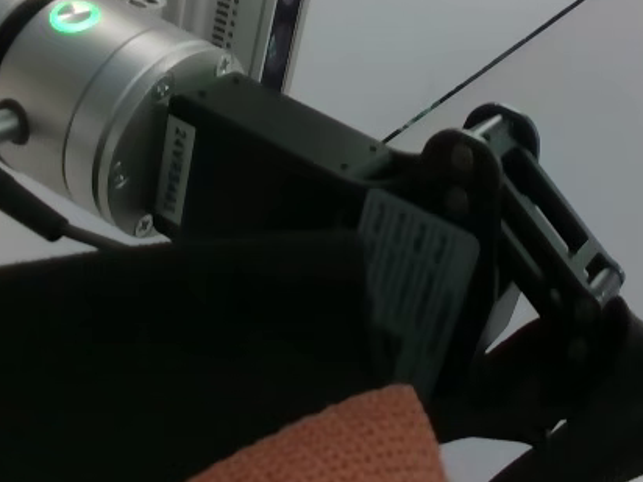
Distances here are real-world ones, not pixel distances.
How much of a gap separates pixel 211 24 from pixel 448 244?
0.464 ft

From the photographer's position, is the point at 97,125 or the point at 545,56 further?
the point at 545,56

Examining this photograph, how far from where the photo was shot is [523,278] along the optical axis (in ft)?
0.674

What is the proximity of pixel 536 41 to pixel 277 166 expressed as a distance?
0.807m

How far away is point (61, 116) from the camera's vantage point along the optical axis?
233 mm

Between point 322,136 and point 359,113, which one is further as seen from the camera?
point 359,113

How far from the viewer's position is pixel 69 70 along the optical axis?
0.232 metres

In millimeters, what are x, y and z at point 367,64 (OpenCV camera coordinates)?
(43, -165, 876)

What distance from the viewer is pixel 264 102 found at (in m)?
0.238

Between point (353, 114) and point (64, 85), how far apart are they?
666 millimetres

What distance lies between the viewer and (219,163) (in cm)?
23.2

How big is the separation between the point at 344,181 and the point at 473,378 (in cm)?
5.4

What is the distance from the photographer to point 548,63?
3.021 ft

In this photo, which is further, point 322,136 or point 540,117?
point 540,117

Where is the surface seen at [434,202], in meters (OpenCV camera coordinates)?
(0.025, -0.009, 0.205)

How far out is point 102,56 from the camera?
23.2 centimetres

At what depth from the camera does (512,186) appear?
0.673 feet

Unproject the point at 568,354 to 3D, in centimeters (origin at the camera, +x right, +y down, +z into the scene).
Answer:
(5.4, 2.5, 20.5)

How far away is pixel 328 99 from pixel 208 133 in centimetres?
65.0

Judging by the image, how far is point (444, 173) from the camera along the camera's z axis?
0.660 feet
